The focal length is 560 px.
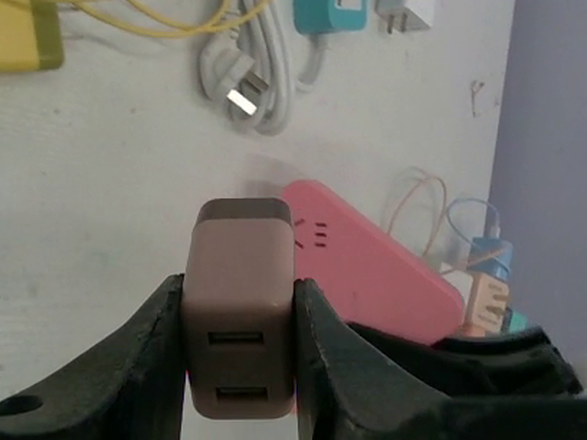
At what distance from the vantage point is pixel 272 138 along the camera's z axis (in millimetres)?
391

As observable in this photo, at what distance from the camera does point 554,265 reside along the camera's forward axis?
73.5 cm

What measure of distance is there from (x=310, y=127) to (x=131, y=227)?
6.69 inches

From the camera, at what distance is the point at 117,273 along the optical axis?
1.003ft

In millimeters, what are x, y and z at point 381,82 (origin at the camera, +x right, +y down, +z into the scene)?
(78, -122, 494)

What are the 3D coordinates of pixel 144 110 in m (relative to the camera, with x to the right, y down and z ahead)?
(-0.082, -0.061, 0.305)

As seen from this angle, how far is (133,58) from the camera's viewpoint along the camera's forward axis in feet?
0.967

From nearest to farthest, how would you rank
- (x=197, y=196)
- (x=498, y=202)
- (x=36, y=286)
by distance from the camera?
(x=36, y=286)
(x=197, y=196)
(x=498, y=202)

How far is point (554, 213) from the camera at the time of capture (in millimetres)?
739

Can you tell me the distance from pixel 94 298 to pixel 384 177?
0.303 meters

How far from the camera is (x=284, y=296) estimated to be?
0.127 meters

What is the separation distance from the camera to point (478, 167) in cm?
69.2

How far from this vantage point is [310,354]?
0.096 m

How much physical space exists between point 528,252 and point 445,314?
1.562 ft

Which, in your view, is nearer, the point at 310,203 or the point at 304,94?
the point at 310,203

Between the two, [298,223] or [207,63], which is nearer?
[207,63]

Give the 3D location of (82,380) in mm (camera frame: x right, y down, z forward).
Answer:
(-31, 24, 83)

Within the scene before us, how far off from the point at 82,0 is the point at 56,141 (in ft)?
0.223

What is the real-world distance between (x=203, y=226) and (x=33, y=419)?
86 millimetres

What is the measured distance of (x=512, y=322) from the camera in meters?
0.622

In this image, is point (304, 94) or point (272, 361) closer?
point (272, 361)

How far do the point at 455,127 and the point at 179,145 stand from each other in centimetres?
39.5

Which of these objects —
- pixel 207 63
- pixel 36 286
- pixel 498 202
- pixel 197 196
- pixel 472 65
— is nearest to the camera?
pixel 36 286
